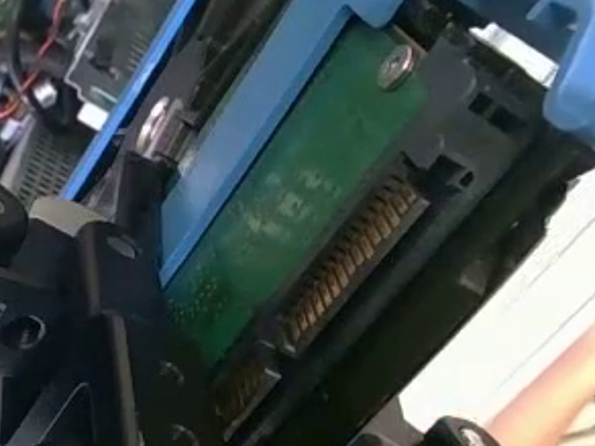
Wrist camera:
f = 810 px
- Depth to the spot at pixel column 500, row 406, please. Use cm.
= 53.7
- I need to know: is the spot at pixel column 485, row 247 nearer the camera than the spot at pixel column 545, row 337 is? Return a boolean.
= True
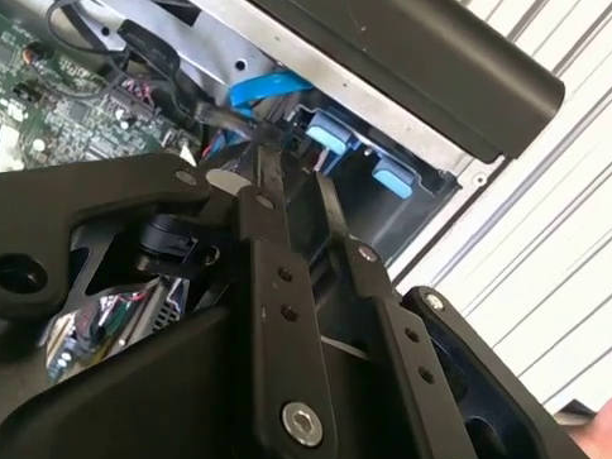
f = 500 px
- Depth to the spot at pixel column 587, row 352, please. Use cm.
= 42.0
- I need to know: is the spot at pixel column 213, row 458 nearer the camera than the spot at pixel column 536, row 354 is? Return a boolean.
= True
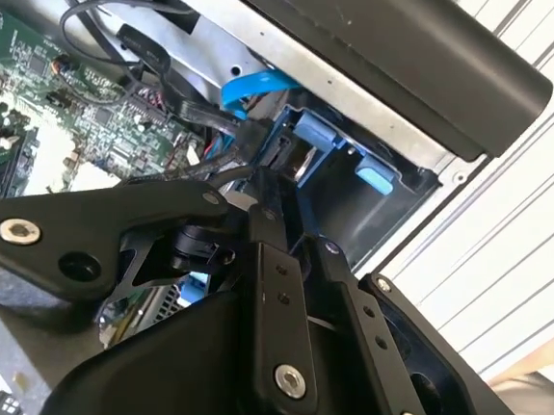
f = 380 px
- Depth to the spot at pixel column 425, row 311, please. Use cm.
= 37.0
- I need to know: is the spot at pixel column 190, row 289 nearer the camera than the spot at pixel column 112, row 105 is? Return a boolean.
= True
